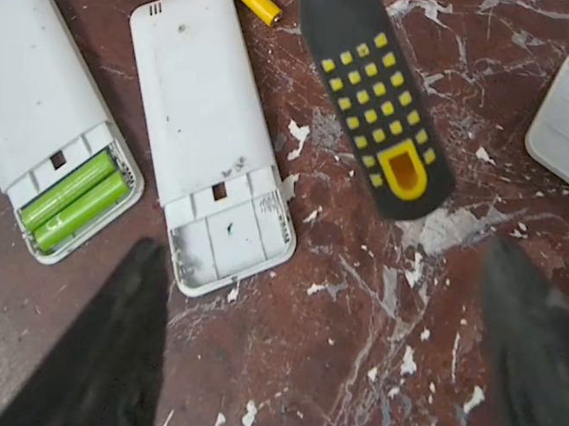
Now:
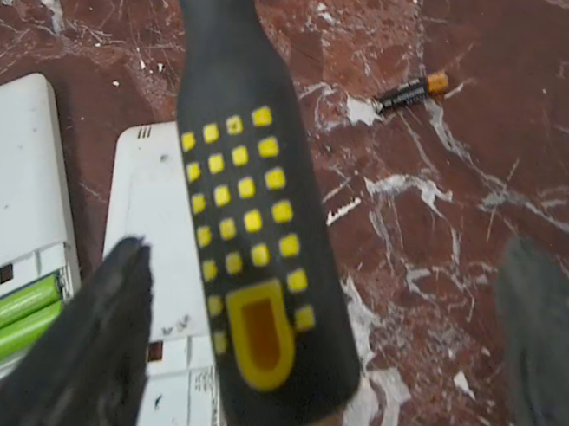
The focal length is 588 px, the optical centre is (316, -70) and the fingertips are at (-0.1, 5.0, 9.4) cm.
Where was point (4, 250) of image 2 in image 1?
[50, 141]
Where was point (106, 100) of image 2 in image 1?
out of view
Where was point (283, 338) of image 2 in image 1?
[418, 170]
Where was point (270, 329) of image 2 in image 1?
[409, 167]
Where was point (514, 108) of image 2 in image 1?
out of view
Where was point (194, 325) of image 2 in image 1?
[251, 163]
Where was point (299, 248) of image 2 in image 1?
[419, 117]
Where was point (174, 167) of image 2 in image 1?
[198, 36]
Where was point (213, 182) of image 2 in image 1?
[354, 89]
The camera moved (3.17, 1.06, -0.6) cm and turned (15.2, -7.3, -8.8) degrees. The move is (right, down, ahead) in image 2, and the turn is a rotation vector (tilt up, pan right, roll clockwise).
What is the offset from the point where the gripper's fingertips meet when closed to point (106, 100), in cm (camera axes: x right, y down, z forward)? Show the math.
Match in image 1: out of view, so can't triangulate
Depth ~ 33.3 cm
Right of the camera ~ -11.9 cm
Down from the camera ~ 9.0 cm
Offset = (right, down, depth) - fingertips = (-11.9, 9.0, 33.3) - (-0.1, 5.0, 9.4) = (-11.8, 4.0, 23.9) cm
If I closed now, would that point be between the fingertips? no
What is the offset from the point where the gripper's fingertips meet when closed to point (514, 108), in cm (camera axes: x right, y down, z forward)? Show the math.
Match in image 1: out of view, so can't triangulate
Depth ~ 31.8 cm
Right of the camera ~ 10.7 cm
Down from the camera ~ 9.1 cm
Offset = (right, down, depth) - fingertips = (10.7, 9.1, 31.8) - (-0.1, 5.0, 9.4) = (10.8, 4.1, 22.4) cm
If I closed now, would that point be between the fingertips? no
